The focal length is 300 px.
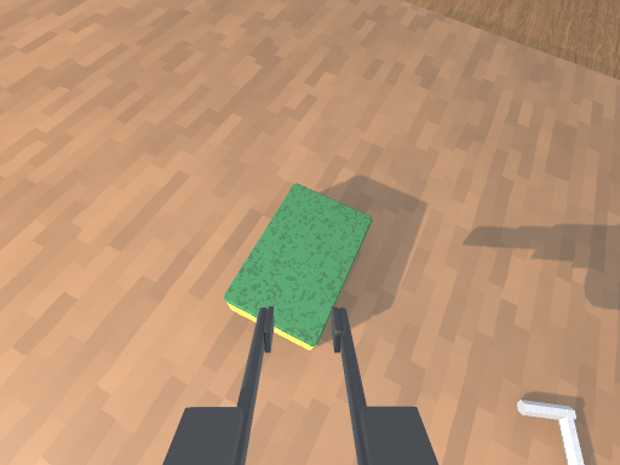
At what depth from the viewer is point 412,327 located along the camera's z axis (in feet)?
0.628

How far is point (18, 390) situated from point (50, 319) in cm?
3.7

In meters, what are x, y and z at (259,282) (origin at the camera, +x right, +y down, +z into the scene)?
(-0.028, 0.028, 0.169)

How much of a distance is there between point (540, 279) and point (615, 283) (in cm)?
5.6

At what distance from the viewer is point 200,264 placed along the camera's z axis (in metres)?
0.199

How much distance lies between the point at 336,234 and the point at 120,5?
13.50 inches

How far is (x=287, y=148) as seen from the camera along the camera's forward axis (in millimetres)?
248

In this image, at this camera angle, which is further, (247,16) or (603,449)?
(247,16)

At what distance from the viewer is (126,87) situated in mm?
264

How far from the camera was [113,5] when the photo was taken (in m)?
0.314

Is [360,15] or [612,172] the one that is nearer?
[612,172]

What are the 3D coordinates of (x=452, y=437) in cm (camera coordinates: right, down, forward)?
(7.8, 11.3, 16.6)

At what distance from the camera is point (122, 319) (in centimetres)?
18.0

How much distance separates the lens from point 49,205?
0.686ft

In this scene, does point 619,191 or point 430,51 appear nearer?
point 619,191

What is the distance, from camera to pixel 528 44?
70.32 inches

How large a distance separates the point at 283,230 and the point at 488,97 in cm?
25.6
